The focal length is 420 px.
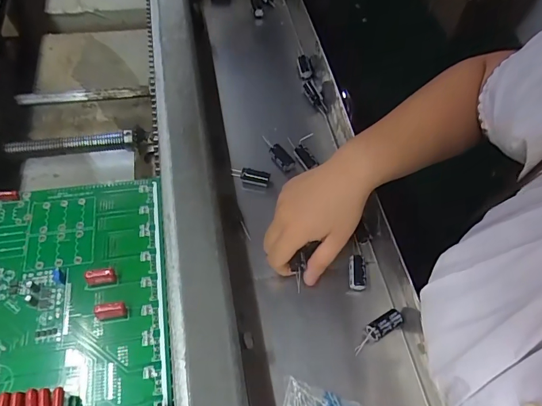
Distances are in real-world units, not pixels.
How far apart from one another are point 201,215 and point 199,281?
0.201 feet

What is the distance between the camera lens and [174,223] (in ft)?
1.190

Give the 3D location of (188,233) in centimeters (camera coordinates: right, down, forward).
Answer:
(-7.0, 2.6, 35.8)

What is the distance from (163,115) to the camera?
42.8cm

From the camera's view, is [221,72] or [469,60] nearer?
[469,60]

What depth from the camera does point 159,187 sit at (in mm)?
388

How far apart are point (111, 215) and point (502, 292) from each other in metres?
0.307

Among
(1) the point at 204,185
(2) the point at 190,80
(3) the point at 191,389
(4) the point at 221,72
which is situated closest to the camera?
(3) the point at 191,389

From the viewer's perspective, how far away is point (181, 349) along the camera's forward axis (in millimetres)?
307

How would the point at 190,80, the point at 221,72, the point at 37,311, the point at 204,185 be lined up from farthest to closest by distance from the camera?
the point at 221,72, the point at 190,80, the point at 204,185, the point at 37,311

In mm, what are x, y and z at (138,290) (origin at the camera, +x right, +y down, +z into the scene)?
(-106, 70, 336)

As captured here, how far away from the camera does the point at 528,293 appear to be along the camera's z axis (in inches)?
9.51

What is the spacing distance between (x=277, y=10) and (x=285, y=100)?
6.77 inches

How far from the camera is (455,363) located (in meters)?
0.271

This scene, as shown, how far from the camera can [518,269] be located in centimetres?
25.0

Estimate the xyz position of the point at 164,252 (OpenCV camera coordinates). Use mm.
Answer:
(-90, 41, 353)

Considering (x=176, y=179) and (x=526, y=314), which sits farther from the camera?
(x=176, y=179)

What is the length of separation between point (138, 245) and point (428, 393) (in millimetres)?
274

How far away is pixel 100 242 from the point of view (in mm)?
354

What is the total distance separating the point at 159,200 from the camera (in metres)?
0.381

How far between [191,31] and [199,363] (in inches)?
15.25

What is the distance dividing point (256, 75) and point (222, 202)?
22.0 cm
